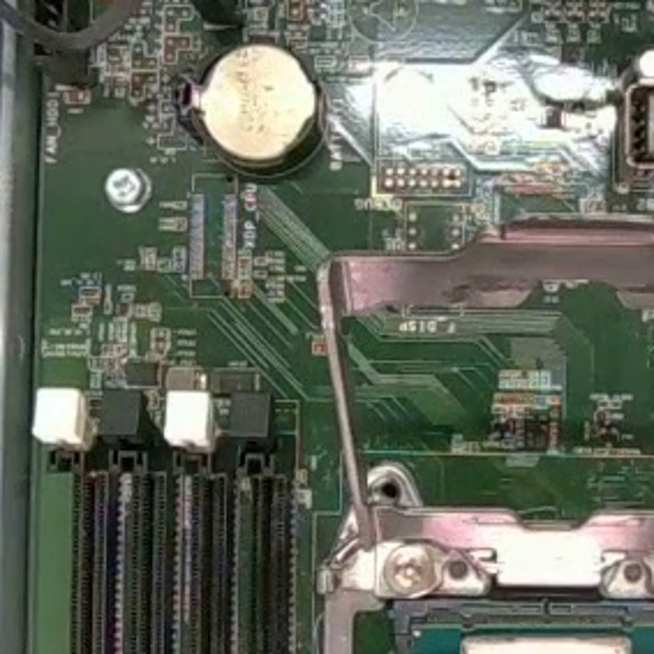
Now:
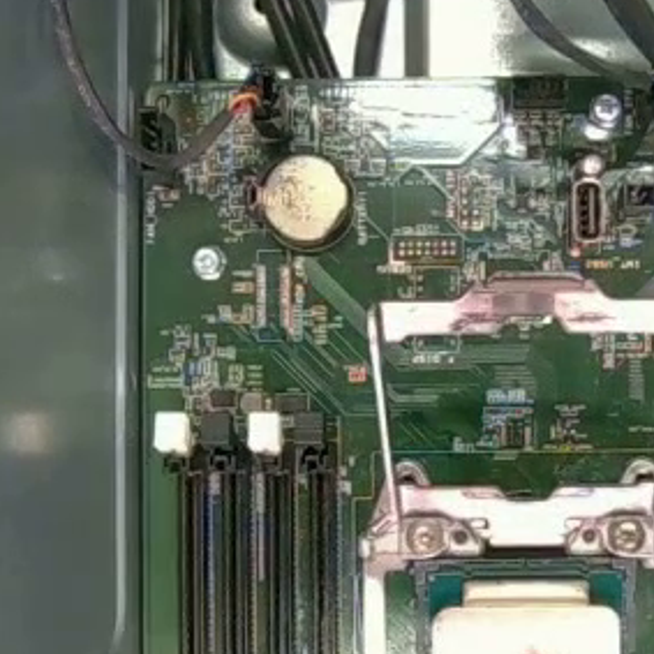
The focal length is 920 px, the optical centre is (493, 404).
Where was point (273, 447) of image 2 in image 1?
[201, 440]
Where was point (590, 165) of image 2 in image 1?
[650, 64]
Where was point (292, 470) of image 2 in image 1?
[230, 472]
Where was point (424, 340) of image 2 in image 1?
[416, 302]
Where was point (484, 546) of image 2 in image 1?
[490, 584]
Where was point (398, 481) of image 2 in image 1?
[373, 491]
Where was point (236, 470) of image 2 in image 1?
[153, 471]
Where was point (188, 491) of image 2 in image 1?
[88, 497]
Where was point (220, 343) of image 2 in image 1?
[141, 298]
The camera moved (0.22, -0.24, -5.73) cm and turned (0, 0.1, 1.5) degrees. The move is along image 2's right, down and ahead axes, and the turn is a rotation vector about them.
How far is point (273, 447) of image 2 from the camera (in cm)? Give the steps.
Same point in image 1: (201, 440)
Lens distortion: small
With the camera's turn undone = (201, 440) rotated by (0, -0.1, -1.5) degrees = (200, 448)
Parallax in x = 200 - 273 = -73 px
Pixels from centre = 200 - 493 = -293 px
Depth = (focal length * move right - pixels from centre * move ahead) / parallax = (920 * 0.22 - (-293) * (-5.73)) / (-73) = (202.4 - 1678.89) / (-73) = -1476.49 / (-73) = 20.2 cm
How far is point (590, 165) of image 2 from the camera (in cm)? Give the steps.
Same point in image 1: (650, 64)
Lens distortion: small
With the camera's turn undone = (650, 64) rotated by (0, -0.1, -1.5) degrees = (639, 60)
Parallax in y = 60 - 165 = -105 px
Pixels from centre = 60 - 404 = -344 px
Depth = (focal length * move down - pixels from centre * move ahead) / parallax = (920 * (-0.24) - (-344) * (-5.73)) / (-105) = (-220.8 - 1971.12) / (-105) = -2191.92 / (-105) = 20.9 cm
